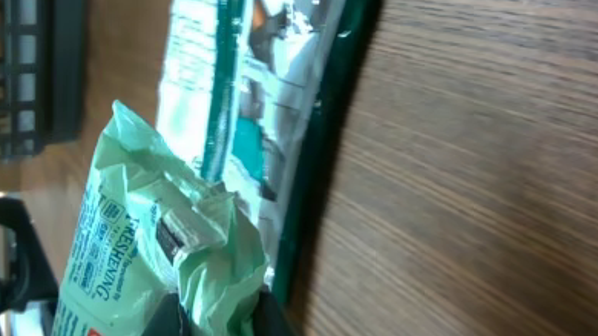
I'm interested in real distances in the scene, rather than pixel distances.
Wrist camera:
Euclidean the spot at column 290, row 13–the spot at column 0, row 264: 86.2 inches
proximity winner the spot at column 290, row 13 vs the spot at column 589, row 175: The spot at column 589, row 175
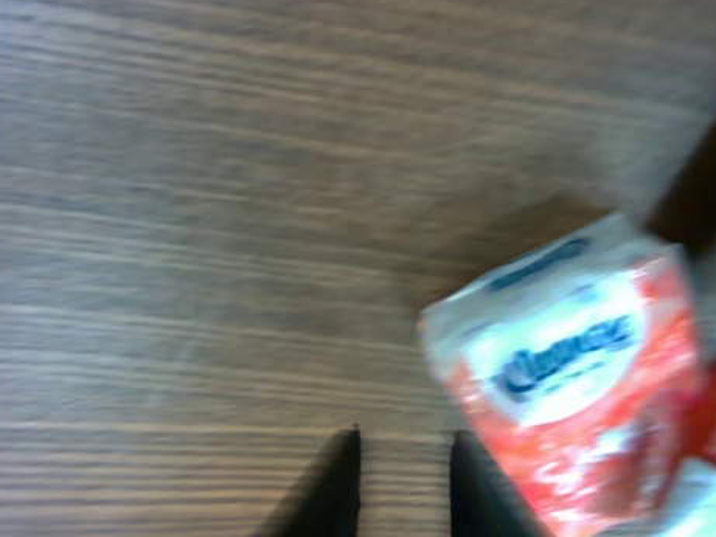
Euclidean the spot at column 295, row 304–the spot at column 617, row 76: 3.4 inches
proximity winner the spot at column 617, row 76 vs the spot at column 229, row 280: The spot at column 617, row 76
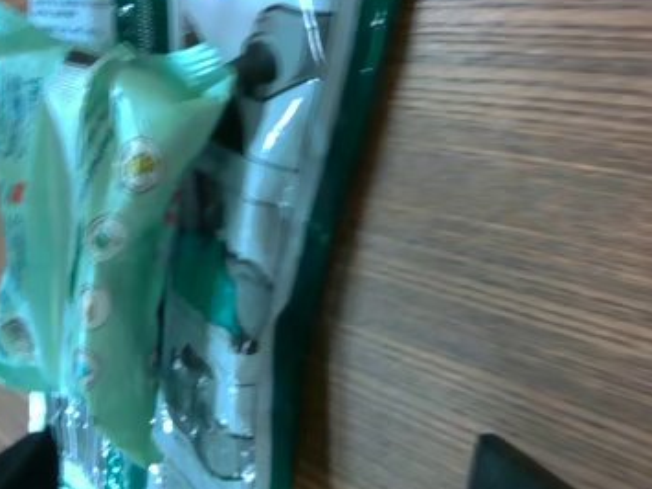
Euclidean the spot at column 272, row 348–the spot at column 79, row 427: 4.4 inches
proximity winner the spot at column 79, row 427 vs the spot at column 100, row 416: The spot at column 100, row 416
